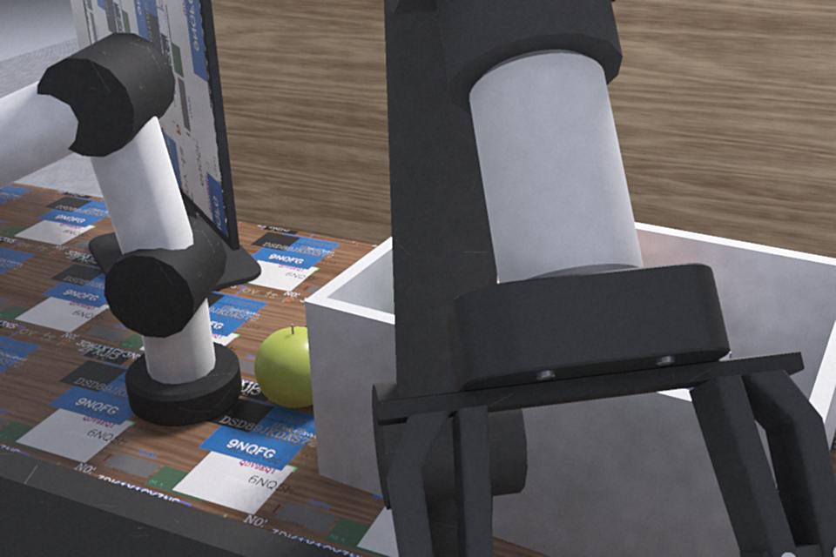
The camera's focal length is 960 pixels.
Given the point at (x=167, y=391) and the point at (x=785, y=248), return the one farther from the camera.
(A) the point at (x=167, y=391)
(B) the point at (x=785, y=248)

B

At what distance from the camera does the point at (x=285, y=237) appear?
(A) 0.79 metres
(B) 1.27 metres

B

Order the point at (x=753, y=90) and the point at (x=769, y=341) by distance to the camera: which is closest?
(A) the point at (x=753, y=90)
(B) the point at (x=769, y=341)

B

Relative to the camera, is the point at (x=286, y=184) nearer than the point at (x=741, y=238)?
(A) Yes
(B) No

B

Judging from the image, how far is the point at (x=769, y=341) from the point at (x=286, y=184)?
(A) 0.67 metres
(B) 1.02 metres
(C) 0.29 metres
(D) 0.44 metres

B

